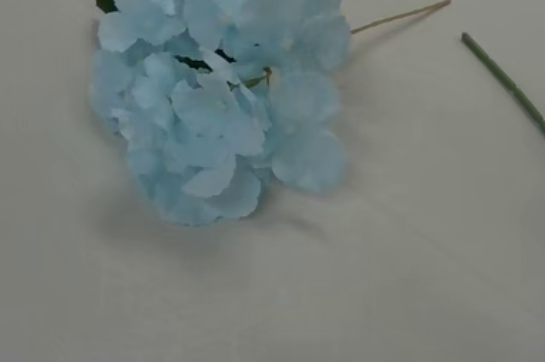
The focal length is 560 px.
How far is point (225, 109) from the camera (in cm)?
26.9
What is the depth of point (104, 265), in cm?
27.7
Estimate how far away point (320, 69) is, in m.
0.288
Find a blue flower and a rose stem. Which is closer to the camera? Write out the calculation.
Blue flower: at (218, 60), depth ≈ 26.0 cm
Rose stem: at (544, 129), depth ≈ 39.6 cm
Compare the depths: 26.0 < 39.6
Closer to the camera: blue flower
